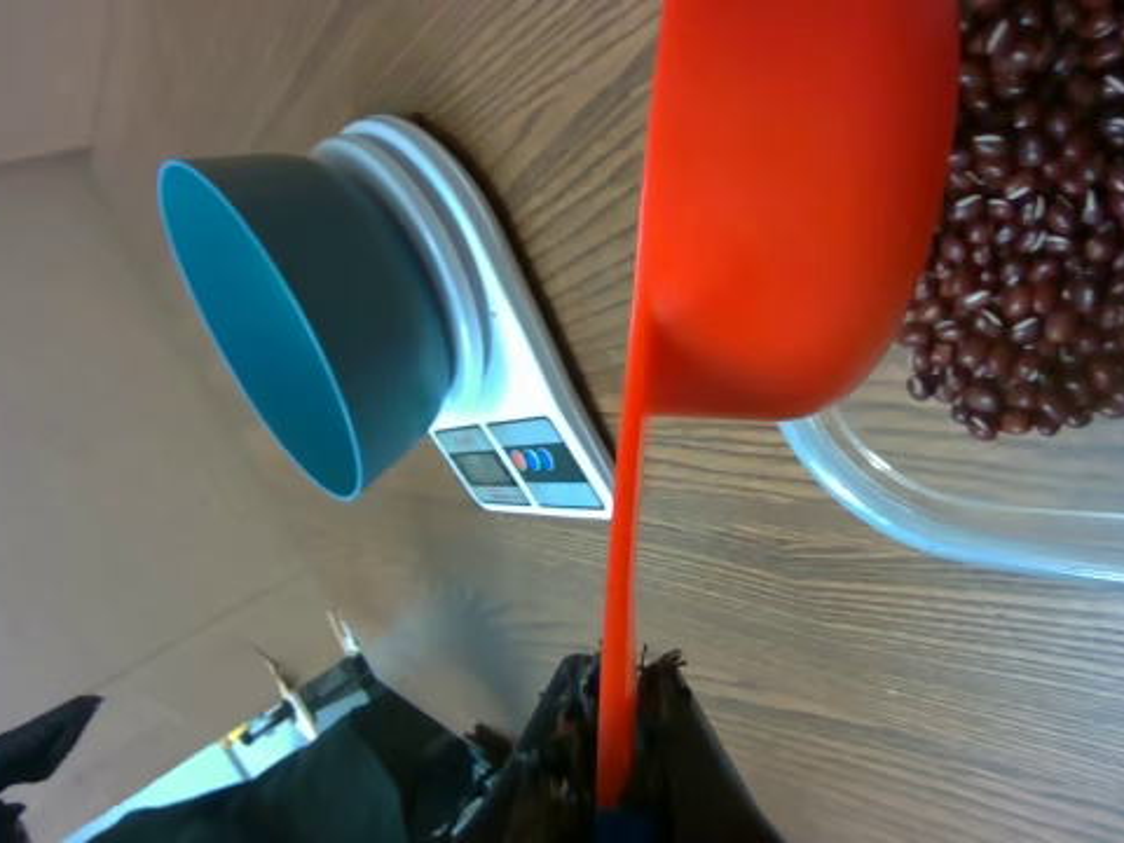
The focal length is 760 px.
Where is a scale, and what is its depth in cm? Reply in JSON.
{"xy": [516, 436], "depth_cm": 39.2}
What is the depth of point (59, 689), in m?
0.925
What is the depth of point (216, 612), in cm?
103.7
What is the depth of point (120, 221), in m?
0.986
